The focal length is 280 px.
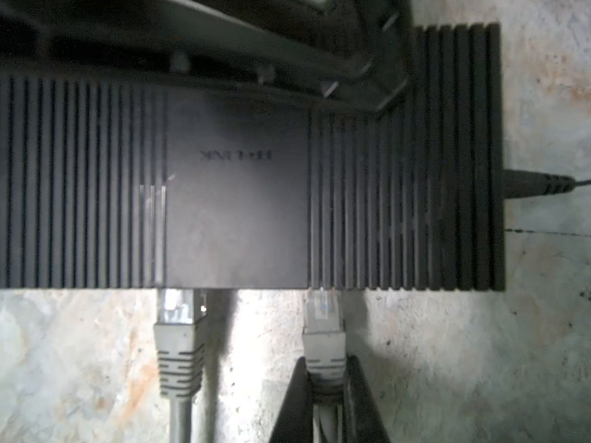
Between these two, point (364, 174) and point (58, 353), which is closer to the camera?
point (364, 174)

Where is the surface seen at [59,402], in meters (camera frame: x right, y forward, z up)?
(-0.084, 0.115, -0.061)

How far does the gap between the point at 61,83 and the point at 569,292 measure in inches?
6.76

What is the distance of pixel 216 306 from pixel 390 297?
6.2 centimetres

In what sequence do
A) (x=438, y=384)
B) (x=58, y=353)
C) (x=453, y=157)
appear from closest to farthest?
1. (x=453, y=157)
2. (x=438, y=384)
3. (x=58, y=353)

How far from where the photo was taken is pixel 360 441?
60 millimetres

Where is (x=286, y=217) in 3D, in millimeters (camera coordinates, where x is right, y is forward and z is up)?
(-2, 80, 1)

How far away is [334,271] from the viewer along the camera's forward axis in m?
0.078

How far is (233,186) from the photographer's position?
82 millimetres

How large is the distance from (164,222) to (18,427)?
99mm

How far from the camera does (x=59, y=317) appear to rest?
11.5cm

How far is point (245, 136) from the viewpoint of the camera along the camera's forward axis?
0.081 metres

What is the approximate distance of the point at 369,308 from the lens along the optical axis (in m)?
0.097

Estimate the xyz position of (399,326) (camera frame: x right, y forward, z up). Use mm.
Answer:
(37, 95, -34)

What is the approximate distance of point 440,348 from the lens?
0.305 feet

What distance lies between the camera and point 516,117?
88mm

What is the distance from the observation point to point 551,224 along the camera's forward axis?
0.285 feet

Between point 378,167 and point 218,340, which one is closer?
point 378,167

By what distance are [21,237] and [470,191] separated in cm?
12.7

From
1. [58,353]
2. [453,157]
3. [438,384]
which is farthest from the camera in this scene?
[58,353]

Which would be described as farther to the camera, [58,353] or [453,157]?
[58,353]

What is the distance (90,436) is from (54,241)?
72 mm

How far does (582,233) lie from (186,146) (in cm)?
13.2
